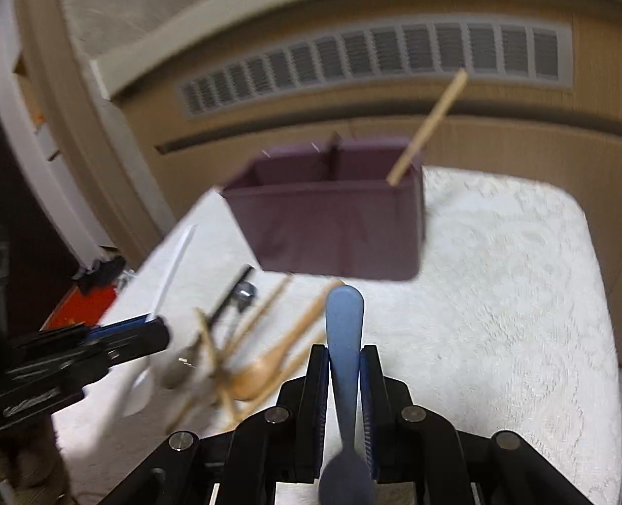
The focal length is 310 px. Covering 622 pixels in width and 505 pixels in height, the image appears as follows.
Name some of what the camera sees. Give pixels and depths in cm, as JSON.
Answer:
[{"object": "organizer", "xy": [335, 227], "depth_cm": 26.2}, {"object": "blue spoon", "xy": [345, 323], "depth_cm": 10.4}]

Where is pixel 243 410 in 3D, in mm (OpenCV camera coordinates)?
(-57, 125, 223)

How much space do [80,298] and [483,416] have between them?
187.8 cm

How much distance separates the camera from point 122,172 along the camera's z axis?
0.582m

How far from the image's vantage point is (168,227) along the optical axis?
28.23 inches

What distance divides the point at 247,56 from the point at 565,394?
52.5 cm

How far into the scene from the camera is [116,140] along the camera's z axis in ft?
1.826

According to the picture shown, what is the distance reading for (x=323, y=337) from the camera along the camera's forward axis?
258 mm

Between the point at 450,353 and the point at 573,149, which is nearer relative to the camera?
the point at 450,353

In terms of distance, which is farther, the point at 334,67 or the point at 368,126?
the point at 368,126

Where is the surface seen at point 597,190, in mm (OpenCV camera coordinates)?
(370, -91, 274)

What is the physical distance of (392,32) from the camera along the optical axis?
11.30 inches

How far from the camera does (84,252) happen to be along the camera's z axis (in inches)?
60.85

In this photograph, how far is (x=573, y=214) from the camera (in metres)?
0.268

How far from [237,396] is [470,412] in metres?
0.181

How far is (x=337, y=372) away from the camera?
103 millimetres

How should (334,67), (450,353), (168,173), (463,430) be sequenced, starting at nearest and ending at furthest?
(463,430) → (450,353) → (334,67) → (168,173)

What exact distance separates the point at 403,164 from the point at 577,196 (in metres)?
0.269
